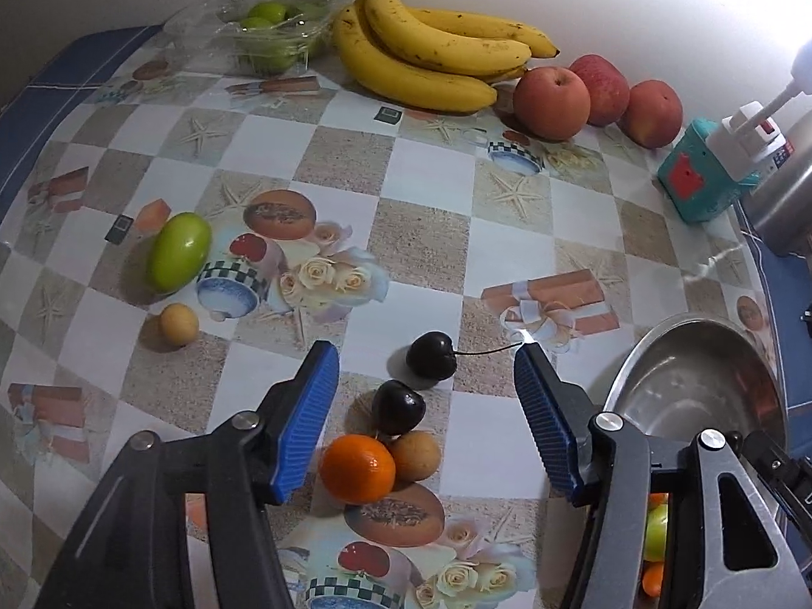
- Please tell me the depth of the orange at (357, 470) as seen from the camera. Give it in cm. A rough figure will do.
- The depth is 14 cm.
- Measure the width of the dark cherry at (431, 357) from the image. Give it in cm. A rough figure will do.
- I'd estimate 3 cm.
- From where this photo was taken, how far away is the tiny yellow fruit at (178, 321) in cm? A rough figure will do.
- The camera is 17 cm from the tiny yellow fruit at (178, 321).
